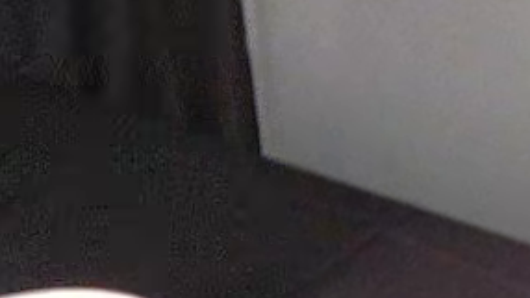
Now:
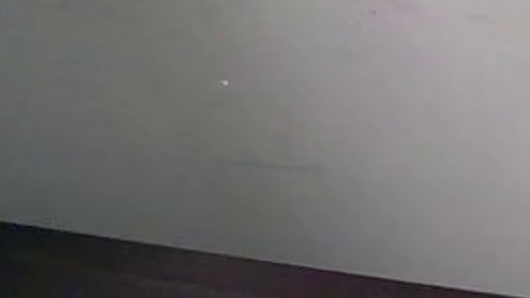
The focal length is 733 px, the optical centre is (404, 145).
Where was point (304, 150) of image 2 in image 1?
out of view
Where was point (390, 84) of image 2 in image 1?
out of view
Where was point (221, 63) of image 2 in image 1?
out of view
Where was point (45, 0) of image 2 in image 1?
out of view
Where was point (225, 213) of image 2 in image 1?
out of view
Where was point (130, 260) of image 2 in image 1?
[497, 255]
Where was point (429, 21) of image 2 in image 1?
out of view
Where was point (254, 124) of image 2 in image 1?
out of view
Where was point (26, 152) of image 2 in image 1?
[386, 109]
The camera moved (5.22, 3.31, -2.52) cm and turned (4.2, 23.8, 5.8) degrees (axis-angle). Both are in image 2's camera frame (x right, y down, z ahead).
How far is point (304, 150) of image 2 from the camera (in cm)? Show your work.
Same point in image 1: out of view, so can't triangulate
Depth ≈ 76.9 cm
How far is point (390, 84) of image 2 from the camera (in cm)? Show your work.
Same point in image 1: out of view, so can't triangulate
Depth ≈ 72.7 cm
